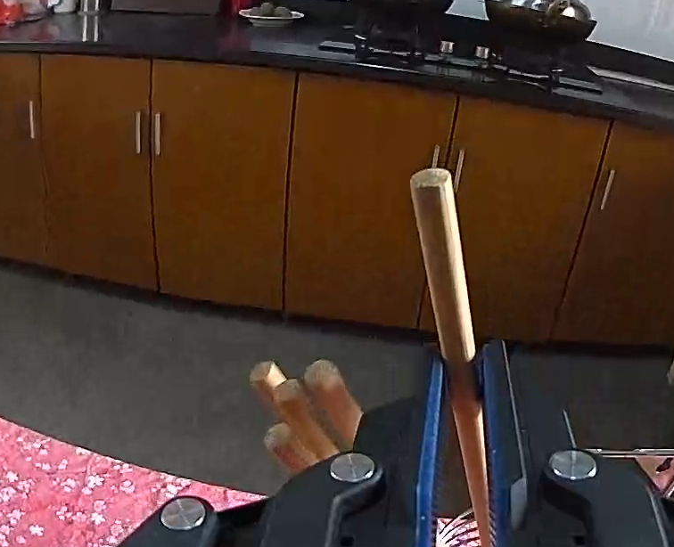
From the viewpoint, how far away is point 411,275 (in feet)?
4.684

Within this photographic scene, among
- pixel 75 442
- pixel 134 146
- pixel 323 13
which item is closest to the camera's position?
pixel 75 442

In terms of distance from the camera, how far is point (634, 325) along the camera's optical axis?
1.428m

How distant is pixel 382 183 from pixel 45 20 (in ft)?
4.170

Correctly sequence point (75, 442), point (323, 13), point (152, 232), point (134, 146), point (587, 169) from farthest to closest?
point (323, 13) > point (152, 232) > point (134, 146) > point (587, 169) > point (75, 442)

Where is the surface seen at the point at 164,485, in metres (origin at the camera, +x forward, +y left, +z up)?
(0.372, 0.133, -0.155)

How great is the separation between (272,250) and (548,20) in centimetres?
93.1

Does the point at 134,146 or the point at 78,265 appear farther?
the point at 78,265

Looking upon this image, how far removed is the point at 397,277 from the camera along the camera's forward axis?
1.433 m

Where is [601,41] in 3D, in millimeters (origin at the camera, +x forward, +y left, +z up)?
(1530, -840, 762)

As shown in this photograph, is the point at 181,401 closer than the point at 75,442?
No

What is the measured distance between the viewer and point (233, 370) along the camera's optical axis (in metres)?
1.390

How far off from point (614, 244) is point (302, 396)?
1382mm

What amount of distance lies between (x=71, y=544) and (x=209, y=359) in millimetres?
1109

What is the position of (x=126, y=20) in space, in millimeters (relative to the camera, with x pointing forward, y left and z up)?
(1501, 697, 749)

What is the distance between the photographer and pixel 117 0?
160.3cm

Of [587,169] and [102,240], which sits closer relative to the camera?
[587,169]

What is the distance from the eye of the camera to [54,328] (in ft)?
4.680

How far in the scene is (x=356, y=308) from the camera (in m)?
1.504

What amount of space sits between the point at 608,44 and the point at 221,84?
1.234 m

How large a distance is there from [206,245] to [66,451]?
1.107 metres

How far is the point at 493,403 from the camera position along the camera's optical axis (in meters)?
0.097

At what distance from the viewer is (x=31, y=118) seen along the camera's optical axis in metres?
1.344
